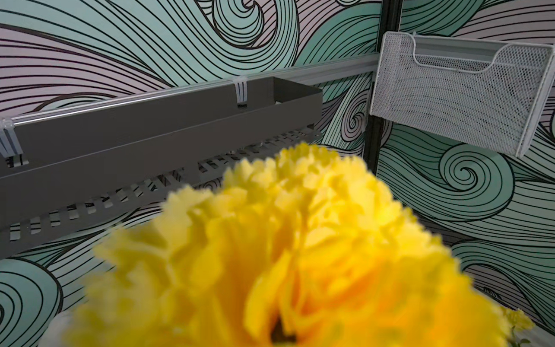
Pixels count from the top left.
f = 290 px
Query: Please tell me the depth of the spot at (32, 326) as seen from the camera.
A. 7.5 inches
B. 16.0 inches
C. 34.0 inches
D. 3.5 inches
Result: B
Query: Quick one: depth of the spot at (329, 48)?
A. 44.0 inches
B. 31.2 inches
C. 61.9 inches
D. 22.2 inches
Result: D
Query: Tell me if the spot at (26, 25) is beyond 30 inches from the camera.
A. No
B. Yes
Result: A
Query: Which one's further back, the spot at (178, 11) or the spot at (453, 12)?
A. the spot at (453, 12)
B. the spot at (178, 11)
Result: A
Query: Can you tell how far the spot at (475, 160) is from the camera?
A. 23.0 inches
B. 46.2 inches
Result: A
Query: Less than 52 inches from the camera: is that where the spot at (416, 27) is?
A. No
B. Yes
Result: B
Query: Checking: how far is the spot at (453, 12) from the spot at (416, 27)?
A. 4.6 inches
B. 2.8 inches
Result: B
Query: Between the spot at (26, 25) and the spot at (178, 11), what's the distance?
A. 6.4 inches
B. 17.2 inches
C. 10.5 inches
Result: A
